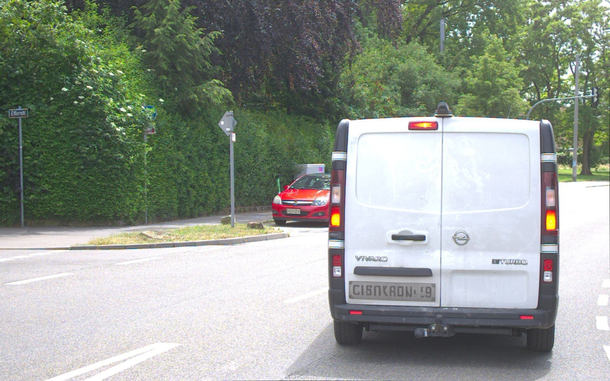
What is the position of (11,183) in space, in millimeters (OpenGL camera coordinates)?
(-6926, 68, -25887)

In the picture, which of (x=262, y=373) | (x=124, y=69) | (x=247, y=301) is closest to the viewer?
(x=262, y=373)

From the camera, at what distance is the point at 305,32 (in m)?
33.3

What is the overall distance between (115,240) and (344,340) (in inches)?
548

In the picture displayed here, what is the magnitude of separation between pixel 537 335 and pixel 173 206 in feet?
70.3

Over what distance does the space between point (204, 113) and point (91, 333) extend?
2162 cm

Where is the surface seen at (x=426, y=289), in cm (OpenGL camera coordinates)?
(96, -79, -844)

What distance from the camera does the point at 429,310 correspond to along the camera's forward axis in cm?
837

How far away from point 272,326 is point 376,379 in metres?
2.43

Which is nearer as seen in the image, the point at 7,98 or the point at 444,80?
the point at 7,98

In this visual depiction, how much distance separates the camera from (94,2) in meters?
32.1

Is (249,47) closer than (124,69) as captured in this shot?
No

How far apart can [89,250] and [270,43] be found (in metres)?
13.0

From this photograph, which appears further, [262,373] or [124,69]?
[124,69]

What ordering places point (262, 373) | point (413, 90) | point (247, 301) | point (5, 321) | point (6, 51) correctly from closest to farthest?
point (262, 373), point (5, 321), point (247, 301), point (6, 51), point (413, 90)

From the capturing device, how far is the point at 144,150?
27433 mm

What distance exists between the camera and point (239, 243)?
23002 millimetres

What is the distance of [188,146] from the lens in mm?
29868

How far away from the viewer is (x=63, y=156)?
26.3 m

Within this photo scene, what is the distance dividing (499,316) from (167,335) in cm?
319

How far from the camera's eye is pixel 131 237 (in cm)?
2278

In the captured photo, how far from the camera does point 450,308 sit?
8332mm

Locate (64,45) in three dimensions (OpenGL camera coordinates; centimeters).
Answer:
(-573, 336, -2612)
